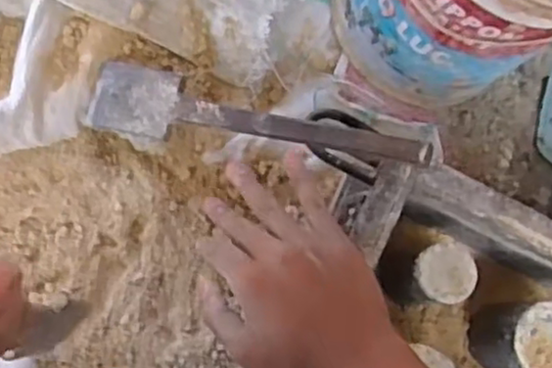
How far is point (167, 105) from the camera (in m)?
0.51
